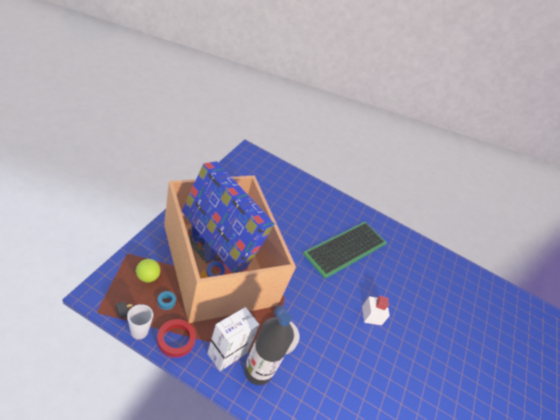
Depth of the bottle seen at (269, 349) from the viewer in cm? Round it. 111
Order pixel (67, 181) and pixel (220, 358) by distance to the camera: which is closest? pixel (220, 358)
The box seen at (227, 217) — depth in cm? Round it. 129
Give the depth of pixel (266, 234) relative to the camera. Answer in cm. Round it. 126
